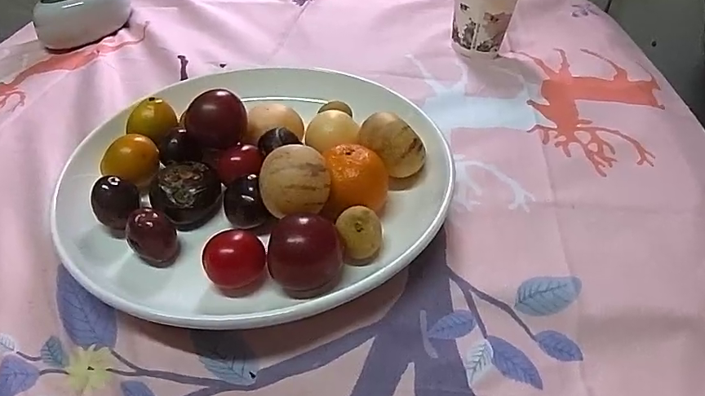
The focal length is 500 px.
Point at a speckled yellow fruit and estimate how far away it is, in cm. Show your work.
Pixel: (293, 175)
Edges: (259, 184), (330, 176)
Size in pixels = sqrt((330 - 259)^2 + (184 - 176)^2) = 71 px
Actual size ≈ 3.8 cm
Depth = focal length * actual size / size in pixels = 500 * 3.8 / 71 = 26.8 cm
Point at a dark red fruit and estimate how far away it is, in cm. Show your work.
Pixel: (306, 260)
Edges: (268, 255), (342, 255)
Size in pixels = 342 - 268 = 74 px
Actual size ≈ 3.7 cm
Depth = focal length * actual size / size in pixels = 500 * 3.7 / 74 = 25.0 cm
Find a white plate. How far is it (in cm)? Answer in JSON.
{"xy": [175, 293], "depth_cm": 26.5}
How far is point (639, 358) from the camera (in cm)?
23.3
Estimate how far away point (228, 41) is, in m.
0.516
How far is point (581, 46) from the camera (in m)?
0.497
